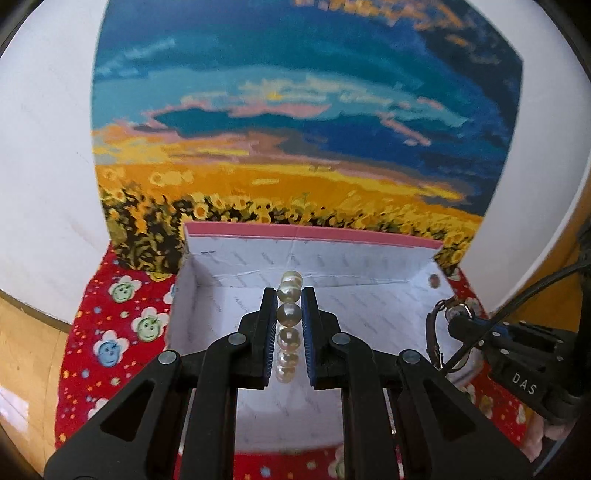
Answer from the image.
what is distance between the surface at 397,297 and the surface at 158,289 Answer: 29.0 cm
what is distance between the white open box located at 362,310 and the red cloth located at 110,332 Answer: 27.7 cm
what is distance between the large sunflower-field painting located at 295,129 and the surface at 189,212 Answer: 12.2 cm
what is distance between the surface at 209,232 and the surface at 385,382 Answer: 16.7 cm
what is distance between the surface at 272,181 and the surface at 472,291 Answer: 38.2 cm
The large sunflower-field painting located at 295,129 or the surface at 397,297: which one is nearer the camera? Answer: the large sunflower-field painting located at 295,129
I'd like the distance from the camera to the surface at 272,181. Answer: 19.4 cm
Camera-to-red cloth located at 110,332 range? Answer: 16.3 cm
